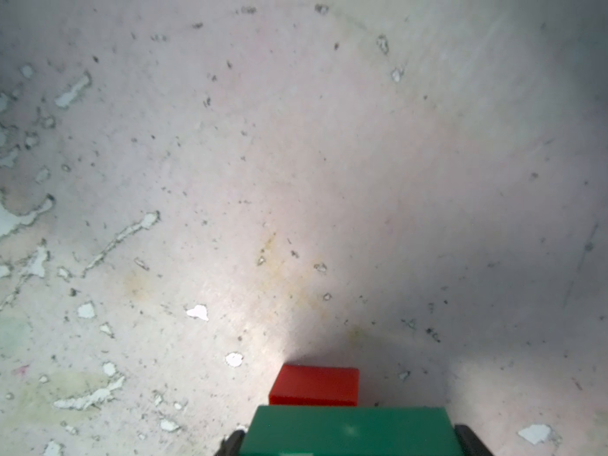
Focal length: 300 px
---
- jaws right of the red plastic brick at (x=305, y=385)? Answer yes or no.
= yes
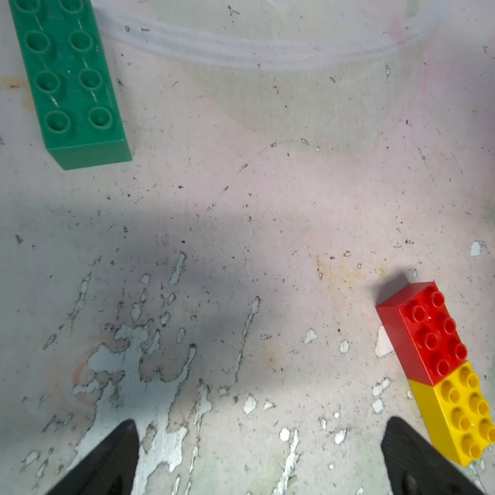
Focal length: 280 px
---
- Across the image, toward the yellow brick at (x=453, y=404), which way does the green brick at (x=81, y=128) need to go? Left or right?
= right
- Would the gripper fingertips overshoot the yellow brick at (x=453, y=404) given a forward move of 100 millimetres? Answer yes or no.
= yes
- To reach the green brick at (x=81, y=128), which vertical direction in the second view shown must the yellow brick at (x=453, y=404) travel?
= up
